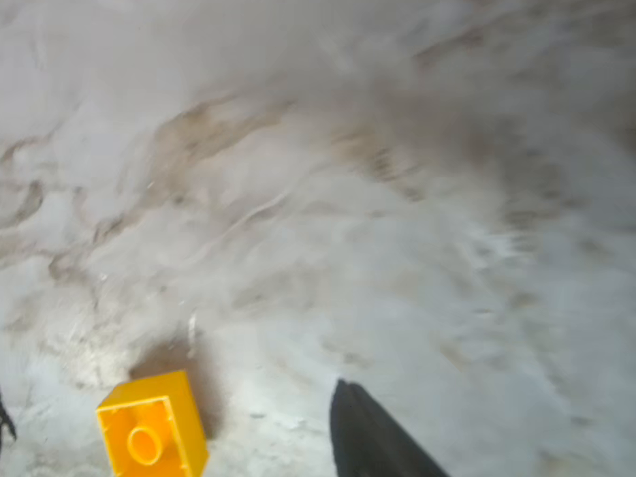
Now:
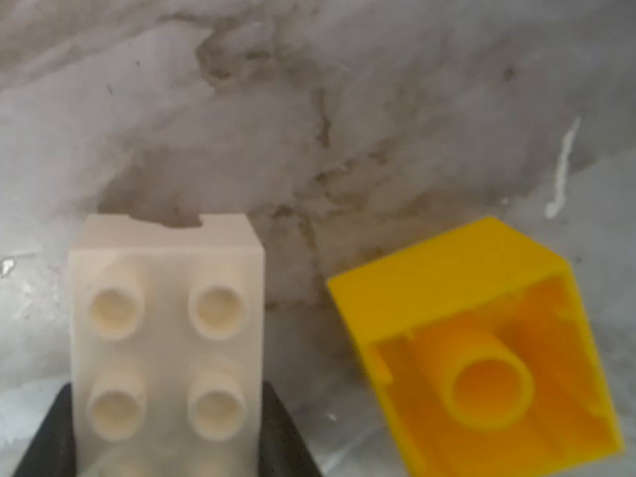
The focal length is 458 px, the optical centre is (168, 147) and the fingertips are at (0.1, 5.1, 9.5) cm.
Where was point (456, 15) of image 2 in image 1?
[139, 262]
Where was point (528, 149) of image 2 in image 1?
[175, 324]
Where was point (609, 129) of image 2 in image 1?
[208, 318]
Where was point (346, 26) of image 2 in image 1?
[100, 262]
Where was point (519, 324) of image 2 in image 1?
[155, 419]
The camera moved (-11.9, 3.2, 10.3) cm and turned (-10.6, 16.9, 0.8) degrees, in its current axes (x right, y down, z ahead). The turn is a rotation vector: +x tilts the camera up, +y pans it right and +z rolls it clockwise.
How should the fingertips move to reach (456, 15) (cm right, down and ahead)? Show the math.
Same point in image 1: (139, 262)
Lens distortion: small
With the camera's turn undone = (139, 262) rotated by (10.6, -16.9, -0.8) degrees = (0, 180)
Shift in x = 0 - 456 = -456 px
Pixels from centre = 0 - 168 = -168 px
Depth = (focal length × move right - pixels from centre × move ahead) / shift = (458 × (-11.9) - (-168) × 10.3) / (-456) = (-5450.2 - (-1730.4)) / (-456) = -3719.8 / (-456) = 8.2 cm
Right of the camera ≈ 5.1 cm
Down from the camera ≈ -2.2 cm
Offset = (right, down, depth) - fingertips = (5.1, -2.2, 8.2) - (0.1, 5.1, 9.5) = (5.0, -7.3, -1.3) cm
Between the fingers? no
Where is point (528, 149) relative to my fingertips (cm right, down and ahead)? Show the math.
Same point in image 1: (175, 324)
Lens distortion: small
With the camera's turn undone = (175, 324) rotated by (10.6, -16.9, -0.8) degrees = (41, 237)
Shift in x = 41 - 528 = -487 px
Pixels from centre = 41 - 168 = -127 px
Depth = (focal length × move right - pixels from centre × move ahead) / shift = (458 × (-11.9) - (-127) × 10.3) / (-487) = (-5450.2 - (-1308.1)) / (-487) = -4142.1 / (-487) = 8.5 cm
Right of the camera = (x - centre x) × depth / focal length = (528 - 168) × 8.5 / 458 = 6.7 cm
Down from the camera = (y - centre y) × depth / focal length = (149 - 147) × 8.5 / 458 = 0.0 cm
Offset = (right, down, depth) - fingertips = (6.7, 0.0, 8.5) - (0.1, 5.1, 9.5) = (6.6, -5.1, -1.0) cm
Between the fingers? no
